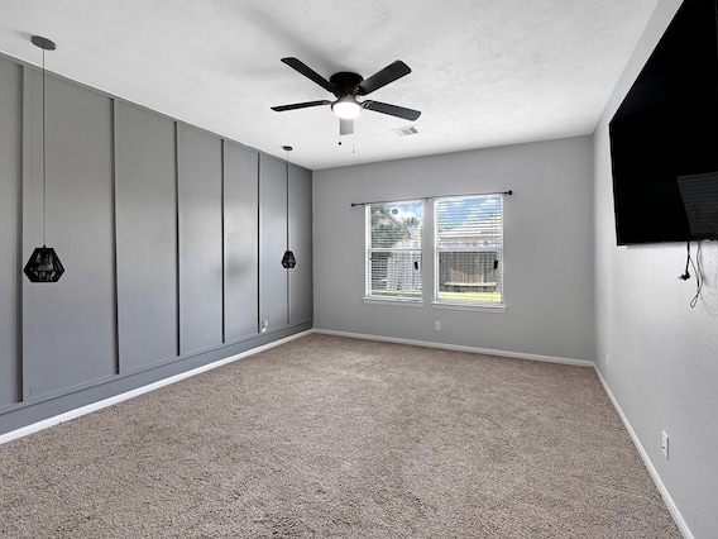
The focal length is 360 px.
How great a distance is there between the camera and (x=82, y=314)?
3043mm

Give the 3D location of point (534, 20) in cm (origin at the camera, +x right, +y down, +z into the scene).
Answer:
(108, -153, 221)

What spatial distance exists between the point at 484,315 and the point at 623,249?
219 cm

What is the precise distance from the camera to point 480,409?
308cm

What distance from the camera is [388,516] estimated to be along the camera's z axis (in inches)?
71.8

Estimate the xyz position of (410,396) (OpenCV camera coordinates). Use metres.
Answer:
(0.48, 1.19, 3.38)

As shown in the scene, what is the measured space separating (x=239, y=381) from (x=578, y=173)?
4.52 m

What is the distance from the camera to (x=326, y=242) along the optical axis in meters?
5.95

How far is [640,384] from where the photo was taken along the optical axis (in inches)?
94.0

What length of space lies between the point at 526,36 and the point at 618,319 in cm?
231

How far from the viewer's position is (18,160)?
2.65 m

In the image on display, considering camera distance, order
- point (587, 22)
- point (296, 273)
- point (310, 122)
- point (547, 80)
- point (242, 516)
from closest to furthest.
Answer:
point (242, 516) → point (587, 22) → point (547, 80) → point (310, 122) → point (296, 273)

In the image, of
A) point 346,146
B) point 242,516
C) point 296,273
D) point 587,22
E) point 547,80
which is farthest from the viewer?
point 296,273

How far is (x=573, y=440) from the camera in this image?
255cm

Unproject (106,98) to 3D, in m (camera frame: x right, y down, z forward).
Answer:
(-2.23, -1.51, 3.19)

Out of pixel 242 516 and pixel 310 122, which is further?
pixel 310 122

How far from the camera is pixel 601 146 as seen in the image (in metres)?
3.62

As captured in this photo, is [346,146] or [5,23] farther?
[346,146]

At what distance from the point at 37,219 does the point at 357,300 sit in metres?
3.92

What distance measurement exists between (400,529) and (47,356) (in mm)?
2891

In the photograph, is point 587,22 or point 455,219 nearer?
point 587,22

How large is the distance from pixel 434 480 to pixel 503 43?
9.35ft

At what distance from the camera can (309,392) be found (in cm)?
348
